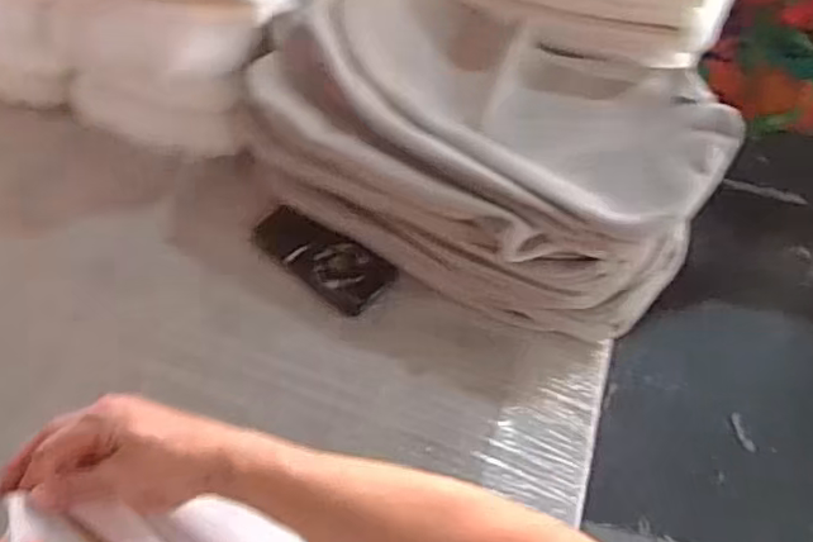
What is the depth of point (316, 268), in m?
0.855
